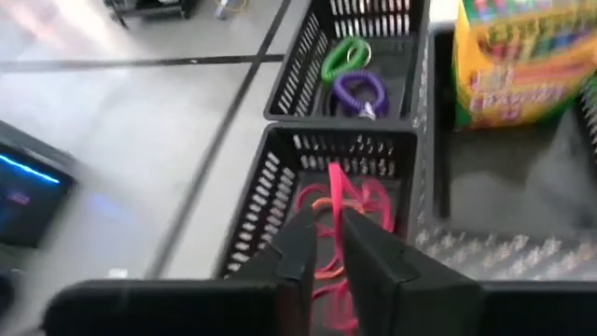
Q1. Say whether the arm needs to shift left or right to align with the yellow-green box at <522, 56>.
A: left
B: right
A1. B

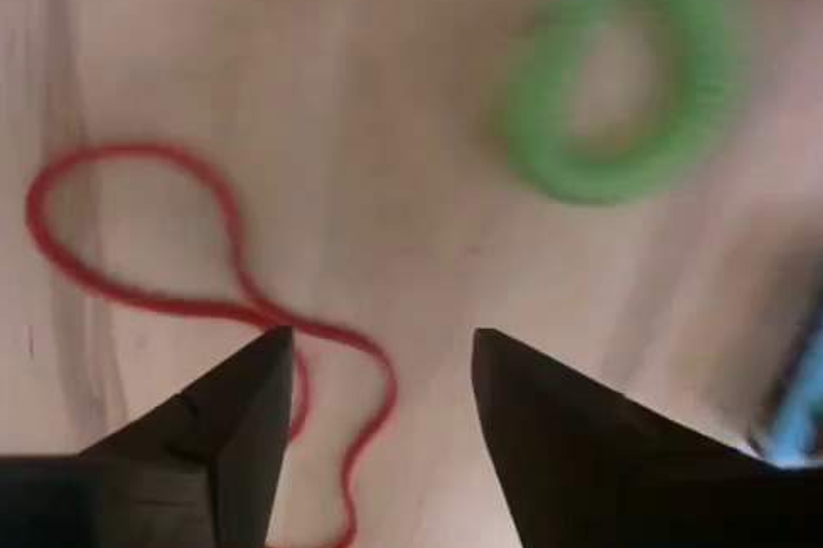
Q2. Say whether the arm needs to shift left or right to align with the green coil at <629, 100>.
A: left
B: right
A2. B

